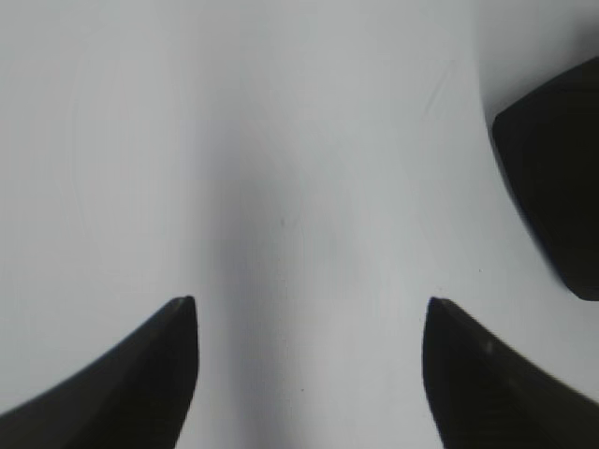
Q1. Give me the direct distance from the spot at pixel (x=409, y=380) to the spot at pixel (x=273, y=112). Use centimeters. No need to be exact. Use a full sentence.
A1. A string stretched from the spot at pixel (x=409, y=380) to the spot at pixel (x=273, y=112) would measure 23 centimeters.

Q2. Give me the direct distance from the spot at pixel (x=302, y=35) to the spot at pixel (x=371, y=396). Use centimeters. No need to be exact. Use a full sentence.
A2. A string stretched from the spot at pixel (x=302, y=35) to the spot at pixel (x=371, y=396) would measure 28 centimeters.

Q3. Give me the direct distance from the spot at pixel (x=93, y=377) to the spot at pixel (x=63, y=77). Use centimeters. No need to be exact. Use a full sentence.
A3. A string stretched from the spot at pixel (x=93, y=377) to the spot at pixel (x=63, y=77) would measure 37 centimeters.

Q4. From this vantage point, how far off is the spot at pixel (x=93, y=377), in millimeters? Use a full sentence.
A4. From the lens, the spot at pixel (x=93, y=377) is about 81 millimeters away.

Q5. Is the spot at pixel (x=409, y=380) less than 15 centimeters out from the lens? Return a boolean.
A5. False

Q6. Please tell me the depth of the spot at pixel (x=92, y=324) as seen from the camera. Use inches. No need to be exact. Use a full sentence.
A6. The distance between the lens and the spot at pixel (x=92, y=324) is 15 inches.

